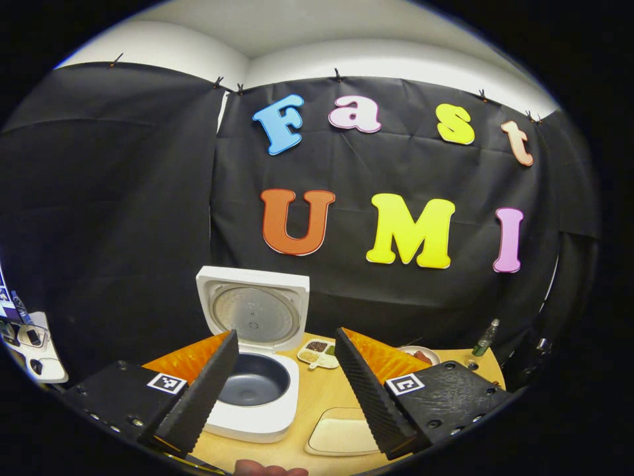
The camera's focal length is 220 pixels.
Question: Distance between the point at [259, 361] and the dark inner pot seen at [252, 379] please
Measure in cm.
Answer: Around 7.6 cm, point to point.

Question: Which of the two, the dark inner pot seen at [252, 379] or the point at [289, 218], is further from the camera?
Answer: The point at [289, 218] is the farther one.

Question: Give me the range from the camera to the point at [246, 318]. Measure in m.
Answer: Close to 0.397 m.

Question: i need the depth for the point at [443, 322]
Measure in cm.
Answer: 69.9 cm.

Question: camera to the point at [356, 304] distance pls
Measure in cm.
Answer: It's about 77.9 cm away.

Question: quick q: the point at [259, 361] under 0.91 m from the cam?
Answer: Yes

